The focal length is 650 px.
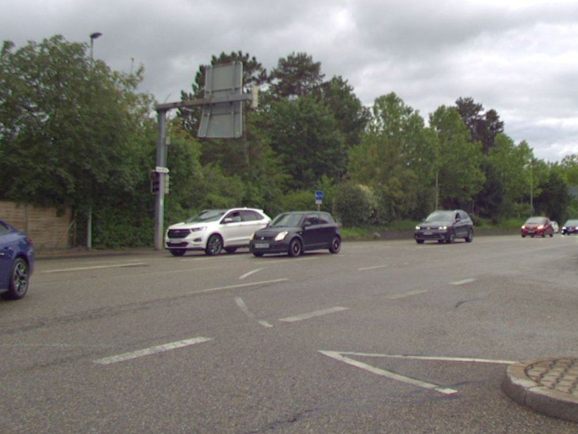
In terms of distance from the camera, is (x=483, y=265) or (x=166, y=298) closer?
(x=166, y=298)

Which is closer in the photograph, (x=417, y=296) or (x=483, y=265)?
(x=417, y=296)

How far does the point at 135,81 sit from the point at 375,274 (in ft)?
80.1

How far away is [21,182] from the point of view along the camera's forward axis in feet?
87.7

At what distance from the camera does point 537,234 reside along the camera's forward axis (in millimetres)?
45629

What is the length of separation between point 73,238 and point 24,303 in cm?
2221

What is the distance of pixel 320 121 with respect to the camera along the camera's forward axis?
71.9m

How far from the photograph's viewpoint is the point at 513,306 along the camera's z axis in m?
10.1

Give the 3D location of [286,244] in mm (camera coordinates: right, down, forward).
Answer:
(-42, 838, 21215)

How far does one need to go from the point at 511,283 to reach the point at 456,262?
4.94m

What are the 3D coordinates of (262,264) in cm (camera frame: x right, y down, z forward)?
(-64, 121, 1705)

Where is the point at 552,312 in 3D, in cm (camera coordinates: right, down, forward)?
(400, 141, 951)

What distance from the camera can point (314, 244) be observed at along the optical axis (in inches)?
873

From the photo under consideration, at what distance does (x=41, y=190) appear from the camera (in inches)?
1040

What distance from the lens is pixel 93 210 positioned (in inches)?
1102

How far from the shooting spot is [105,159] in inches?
1075

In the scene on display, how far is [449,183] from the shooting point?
58642mm

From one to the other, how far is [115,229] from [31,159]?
185 inches

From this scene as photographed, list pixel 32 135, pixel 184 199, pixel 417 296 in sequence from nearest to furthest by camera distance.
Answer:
pixel 417 296, pixel 32 135, pixel 184 199

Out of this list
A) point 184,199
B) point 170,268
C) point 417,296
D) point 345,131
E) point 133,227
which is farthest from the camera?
point 345,131

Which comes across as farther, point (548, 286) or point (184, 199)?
point (184, 199)

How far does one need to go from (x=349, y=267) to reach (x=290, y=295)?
5.42 meters

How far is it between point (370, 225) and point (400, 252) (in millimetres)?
22470
